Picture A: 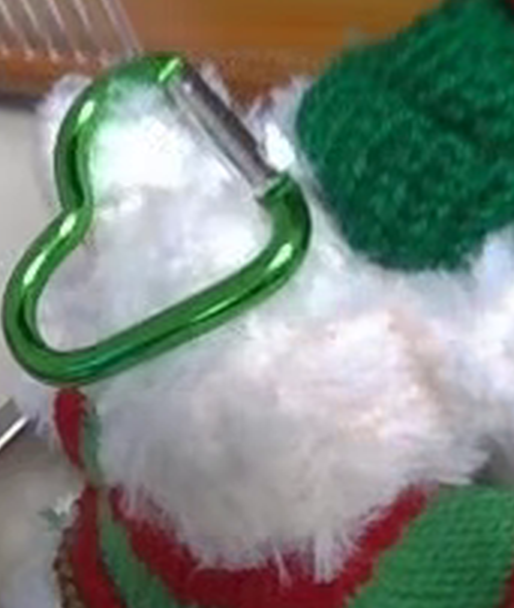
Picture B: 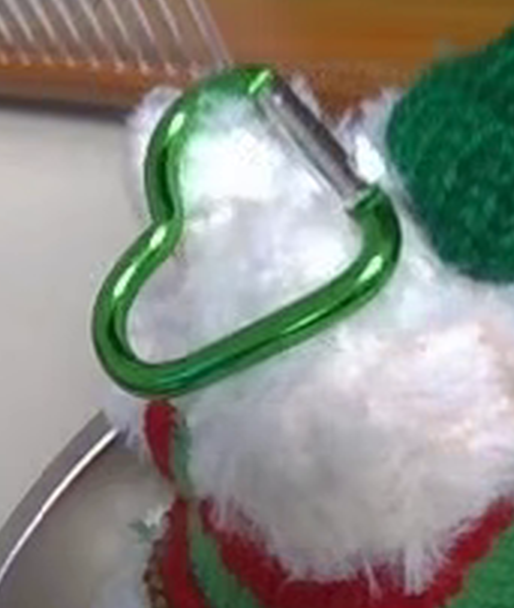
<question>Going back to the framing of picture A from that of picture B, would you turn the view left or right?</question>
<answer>Right.</answer>
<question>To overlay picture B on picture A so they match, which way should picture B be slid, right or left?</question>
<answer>Left.</answer>
